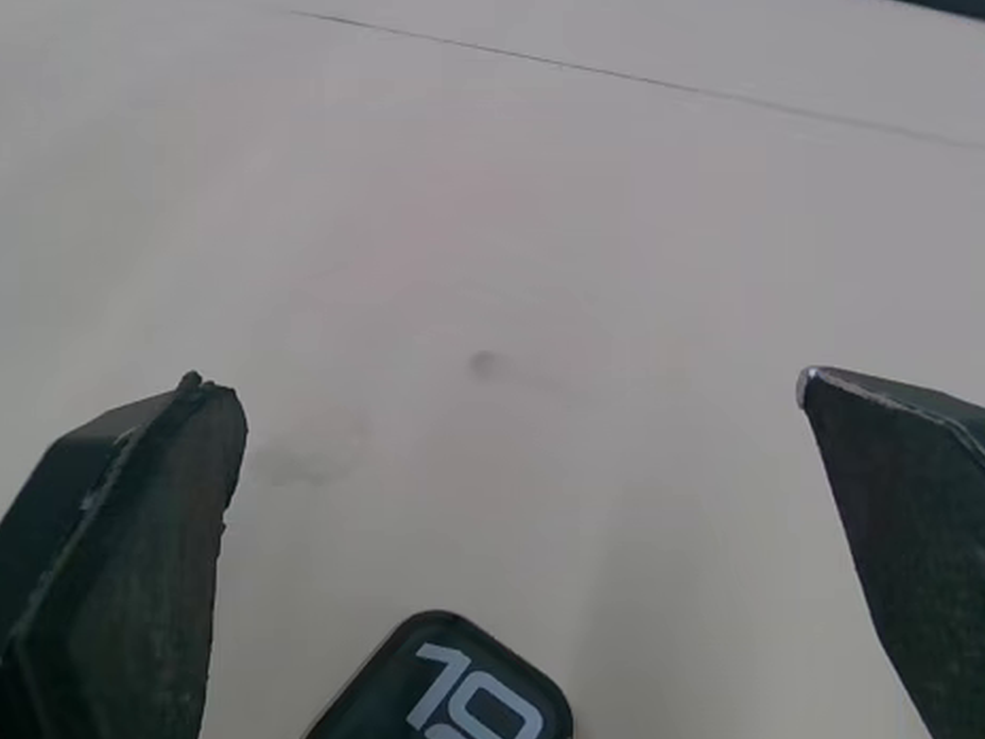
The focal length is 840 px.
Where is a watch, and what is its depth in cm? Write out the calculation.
Location: (448, 731)
Edge pixels: (319, 718), (572, 718)
Size in the image = 572 − 319 = 253 px
Actual size ≈ 3.9 cm
Distance = focal length × actual size / size in the image = 840 × 3.9 / 253 = 12.9 cm
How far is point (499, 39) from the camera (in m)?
0.303
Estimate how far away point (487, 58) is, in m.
0.293
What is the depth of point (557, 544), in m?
0.152
